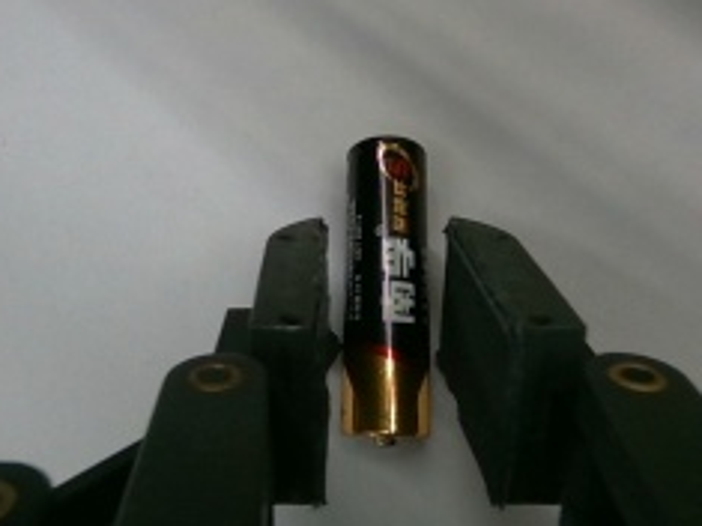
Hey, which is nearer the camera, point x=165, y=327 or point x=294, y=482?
point x=294, y=482
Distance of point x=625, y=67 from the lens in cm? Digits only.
12.7
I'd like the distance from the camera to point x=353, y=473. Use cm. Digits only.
10.8
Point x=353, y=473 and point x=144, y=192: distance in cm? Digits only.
6.5
